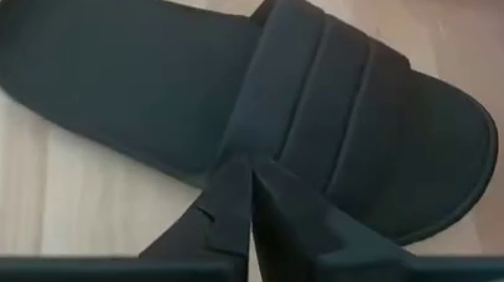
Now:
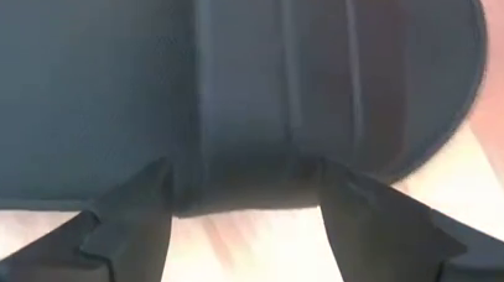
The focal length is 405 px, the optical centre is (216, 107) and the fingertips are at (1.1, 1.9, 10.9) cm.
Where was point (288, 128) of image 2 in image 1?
[281, 151]
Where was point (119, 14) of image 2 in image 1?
[216, 58]
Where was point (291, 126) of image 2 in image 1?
[283, 151]
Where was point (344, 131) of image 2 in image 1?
[324, 173]
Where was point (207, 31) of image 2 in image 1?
[251, 74]
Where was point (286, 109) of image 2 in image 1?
[284, 139]
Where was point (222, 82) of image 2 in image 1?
[249, 105]
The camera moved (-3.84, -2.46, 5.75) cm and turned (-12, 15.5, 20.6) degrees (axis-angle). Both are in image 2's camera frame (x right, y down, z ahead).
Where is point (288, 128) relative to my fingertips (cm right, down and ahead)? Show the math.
Match in image 1: (281, 151)
Lens distortion: small
With the camera's turn undone = (281, 151) rotated by (12, -15.5, -20.6) degrees = (169, 61)
Shift in x = 169 − 288 = -119 px
Pixels from centre = 169 − 216 = -47 px
Depth = (focal length × move right − pixels from centre × move ahead) ÷ shift = (405 × (-3.84) − (-47) × 5.75) ÷ (-119) = (-1555.2 − (-270.25)) ÷ (-119) = -1284.95 ÷ (-119) = 10.8 cm
Right of the camera = (x − centre x) × depth ÷ focal length = (288 − 216) × 10.8 ÷ 405 = 1.9 cm
Down from the camera = (y − centre y) × depth ÷ focal length = (128 − 107) × 10.8 ÷ 405 = 0.6 cm
Offset = (right, down, depth) − fingertips = (1.9, 0.6, 10.8) − (1.1, 1.9, 10.9) = (0.8, -1.3, -0.1) cm
Between the fingers? maybe
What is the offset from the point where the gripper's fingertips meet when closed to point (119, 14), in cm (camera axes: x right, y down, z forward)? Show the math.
Match in image 1: (216, 58)
Lens distortion: small
With the camera's turn undone = (216, 58) rotated by (12, -15.5, -20.6) degrees = (67, -10)
Shift in x = 67 − 119 = -52 px
Pixels from centre = 67 − 216 = -149 px
Depth = (focal length × move right − pixels from centre × move ahead) ÷ shift = (405 × (-3.84) − (-149) × 5.75) ÷ (-52) = (-1555.2 − (-856.75)) ÷ (-52) = -698.45 ÷ (-52) = 13.4 cm
Right of the camera = (x − centre x) × depth ÷ focal length = (119 − 216) × 13.4 ÷ 405 = -3.2 cm
Down from the camera = (y − centre y) × depth ÷ focal length = (14 − 107) × 13.4 ÷ 405 = -3.1 cm
Offset = (right, down, depth) − fingertips = (-3.2, -3.1, 13.4) − (1.1, 1.9, 10.9) = (-4.3, -5.0, 2.5) cm
Between the fingers? no
